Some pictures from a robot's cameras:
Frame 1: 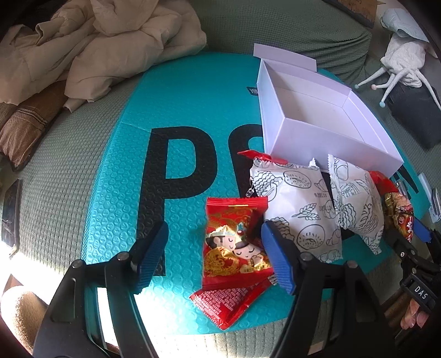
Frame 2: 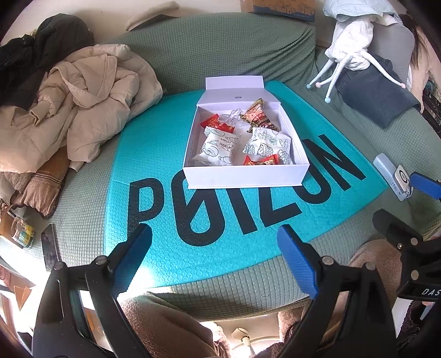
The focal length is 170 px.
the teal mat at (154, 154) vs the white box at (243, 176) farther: the teal mat
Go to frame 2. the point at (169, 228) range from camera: 27.5 centimeters
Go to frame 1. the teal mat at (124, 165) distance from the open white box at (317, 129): 20.3 centimeters
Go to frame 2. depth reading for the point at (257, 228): 26.0 centimeters
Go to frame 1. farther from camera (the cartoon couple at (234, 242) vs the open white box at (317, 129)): the open white box
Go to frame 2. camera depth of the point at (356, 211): 24.1 centimeters
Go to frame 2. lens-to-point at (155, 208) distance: 30.3 centimeters
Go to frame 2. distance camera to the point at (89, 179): 37.4 centimeters
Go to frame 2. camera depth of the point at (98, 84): 40.9 centimeters
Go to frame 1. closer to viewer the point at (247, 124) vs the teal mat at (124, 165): the teal mat at (124, 165)
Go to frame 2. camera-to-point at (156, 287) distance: 21.4 centimeters
